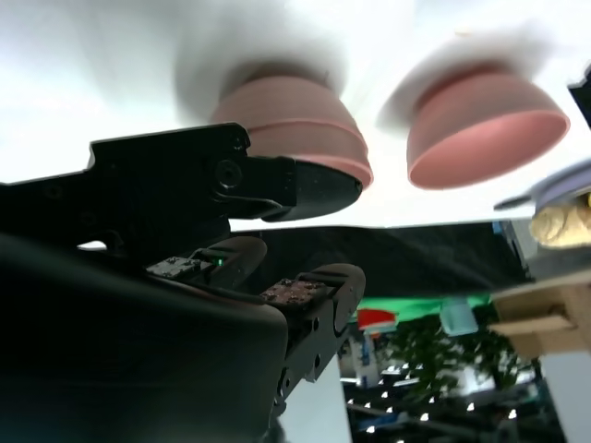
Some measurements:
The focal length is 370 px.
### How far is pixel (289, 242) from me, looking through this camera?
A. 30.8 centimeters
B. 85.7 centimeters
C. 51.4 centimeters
B.

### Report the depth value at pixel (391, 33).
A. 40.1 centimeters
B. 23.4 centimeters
B.

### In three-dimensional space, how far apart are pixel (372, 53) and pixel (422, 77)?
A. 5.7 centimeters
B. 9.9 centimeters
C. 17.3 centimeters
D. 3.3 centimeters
A.

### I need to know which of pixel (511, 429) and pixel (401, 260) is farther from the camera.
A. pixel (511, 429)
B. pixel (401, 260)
A.

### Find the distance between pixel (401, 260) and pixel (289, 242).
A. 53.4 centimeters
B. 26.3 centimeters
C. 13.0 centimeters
B.

